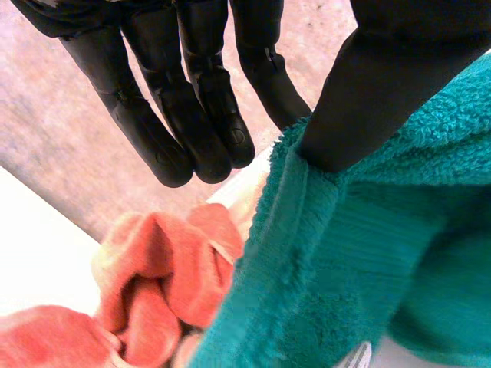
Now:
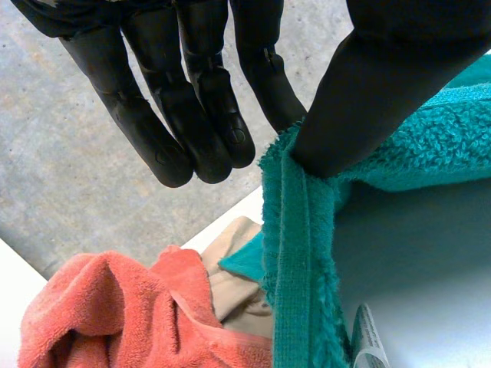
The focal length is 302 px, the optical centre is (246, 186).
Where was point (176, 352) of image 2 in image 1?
[220, 286]
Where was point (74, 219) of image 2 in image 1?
[107, 182]
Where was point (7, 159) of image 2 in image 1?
[41, 130]
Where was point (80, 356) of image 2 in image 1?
[143, 292]
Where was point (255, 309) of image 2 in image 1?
hidden
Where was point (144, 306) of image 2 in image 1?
[190, 252]
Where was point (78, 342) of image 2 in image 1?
[139, 282]
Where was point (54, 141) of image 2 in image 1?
[81, 110]
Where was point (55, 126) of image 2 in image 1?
[80, 95]
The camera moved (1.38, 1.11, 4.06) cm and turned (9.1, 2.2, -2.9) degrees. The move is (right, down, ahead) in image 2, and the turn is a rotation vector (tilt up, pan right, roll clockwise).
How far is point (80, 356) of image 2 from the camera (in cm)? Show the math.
In image 1: (143, 292)
Lens distortion: small
Corrected for the turn = (143, 292) rotated by (-9.1, -2.2, 2.9) degrees = (115, 345)
Disparity in x = 115 - 80 = 35 px
Pixels from centre = 115 - 246 = -131 px
Depth = (focal length · move right - pixels from centre · move ahead) / disparity = (302 · 1.38 - (-131) · 4.06) / 35 = (416.76 - (-531.86)) / 35 = 948.62 / 35 = 27.1 cm
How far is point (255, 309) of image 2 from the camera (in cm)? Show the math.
In image 1: hidden, so can't triangulate
Depth by eye ≈ 30.2 cm
